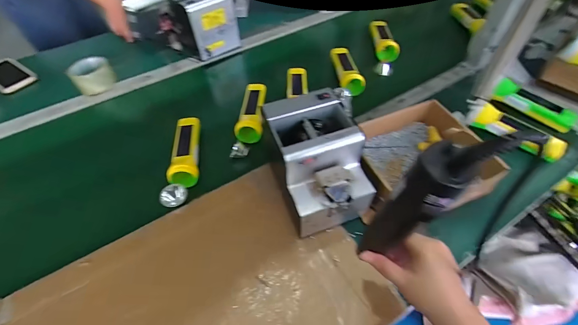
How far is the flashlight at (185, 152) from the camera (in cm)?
59.1
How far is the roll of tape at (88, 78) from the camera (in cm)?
76.1
